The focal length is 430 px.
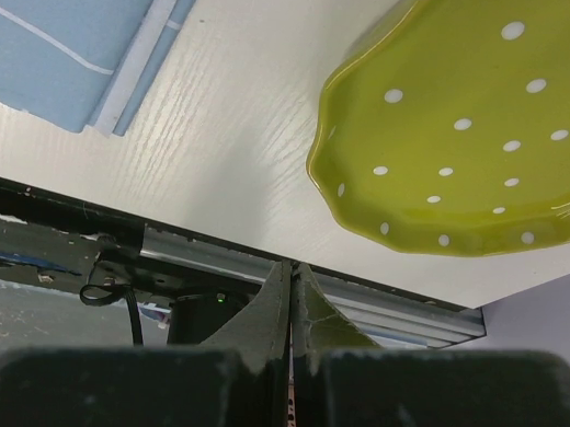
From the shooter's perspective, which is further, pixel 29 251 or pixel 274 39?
pixel 29 251

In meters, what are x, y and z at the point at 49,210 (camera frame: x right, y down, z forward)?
(-0.162, -0.002, 0.298)

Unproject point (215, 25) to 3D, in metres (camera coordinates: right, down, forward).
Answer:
(-0.027, -0.072, 0.165)

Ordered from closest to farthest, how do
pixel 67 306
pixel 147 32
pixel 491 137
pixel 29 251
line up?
pixel 147 32 < pixel 491 137 < pixel 29 251 < pixel 67 306

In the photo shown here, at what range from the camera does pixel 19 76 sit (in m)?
0.186

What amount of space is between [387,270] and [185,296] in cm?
16.7

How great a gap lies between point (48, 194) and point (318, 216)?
18.2 centimetres

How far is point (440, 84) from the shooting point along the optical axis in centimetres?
17.2

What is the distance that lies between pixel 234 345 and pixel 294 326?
0.016 meters

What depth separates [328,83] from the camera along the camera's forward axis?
0.157 m

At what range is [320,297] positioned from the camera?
108mm

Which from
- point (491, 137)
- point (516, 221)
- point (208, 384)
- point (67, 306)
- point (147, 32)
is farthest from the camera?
point (67, 306)

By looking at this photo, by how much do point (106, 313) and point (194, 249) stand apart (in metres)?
0.160

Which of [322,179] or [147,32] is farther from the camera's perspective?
[322,179]

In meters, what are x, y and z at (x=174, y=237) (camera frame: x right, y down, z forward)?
(-0.086, 0.018, 0.337)

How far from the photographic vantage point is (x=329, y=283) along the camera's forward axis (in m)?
0.380

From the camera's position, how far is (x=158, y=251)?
0.333 metres

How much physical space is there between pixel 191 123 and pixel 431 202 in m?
0.139

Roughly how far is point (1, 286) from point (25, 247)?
91 millimetres

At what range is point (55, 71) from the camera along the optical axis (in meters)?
0.183

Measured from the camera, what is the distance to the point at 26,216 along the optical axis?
0.291 metres

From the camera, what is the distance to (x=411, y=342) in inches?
19.88
